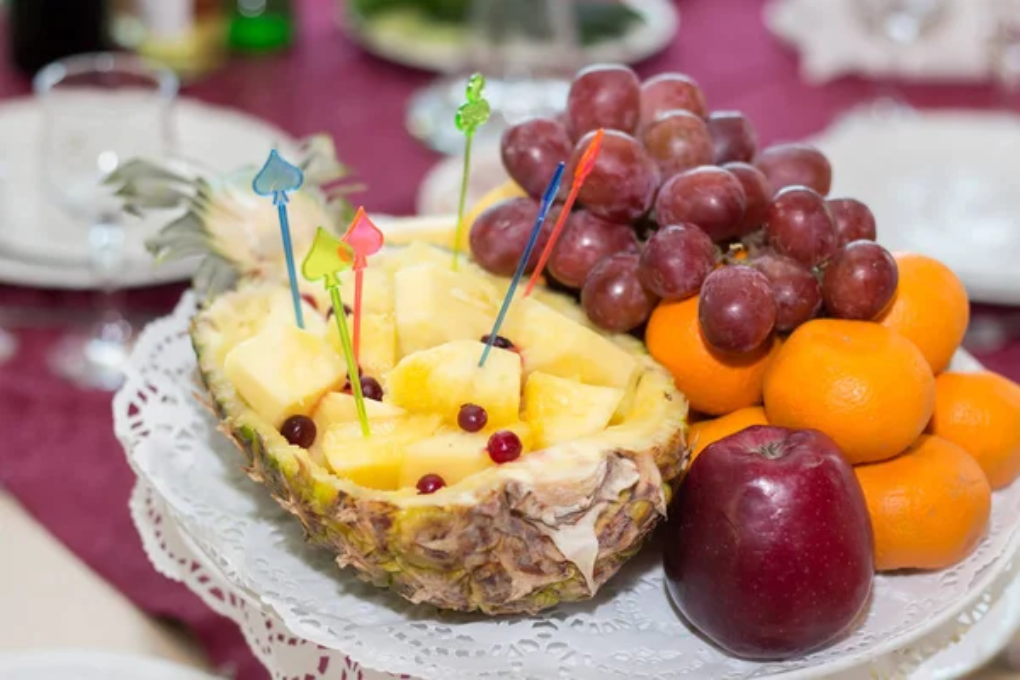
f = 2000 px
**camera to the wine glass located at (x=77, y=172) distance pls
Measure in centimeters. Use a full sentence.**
From the viewpoint of this photo, the wine glass located at (x=77, y=172) is 101.2 cm away.

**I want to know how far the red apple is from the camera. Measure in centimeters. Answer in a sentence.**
The distance between the camera and the red apple comes out to 68.9 cm.

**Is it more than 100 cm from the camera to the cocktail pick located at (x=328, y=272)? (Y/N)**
N

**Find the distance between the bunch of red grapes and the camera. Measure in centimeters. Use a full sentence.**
The camera sees the bunch of red grapes at a depth of 76.0 cm.

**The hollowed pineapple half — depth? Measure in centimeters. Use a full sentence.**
The distance between the lens and the hollowed pineapple half is 71.3 cm.

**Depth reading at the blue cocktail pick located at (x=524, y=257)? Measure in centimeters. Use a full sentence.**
Along the camera's viewing axis, the blue cocktail pick located at (x=524, y=257) is 72.9 cm out.

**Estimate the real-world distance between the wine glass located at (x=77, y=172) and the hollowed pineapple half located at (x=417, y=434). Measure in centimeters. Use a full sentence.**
The distance separating the wine glass located at (x=77, y=172) and the hollowed pineapple half located at (x=417, y=434) is roughly 37.2 cm.

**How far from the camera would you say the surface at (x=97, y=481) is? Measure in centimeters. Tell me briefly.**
The depth at the surface at (x=97, y=481) is 90.3 cm.

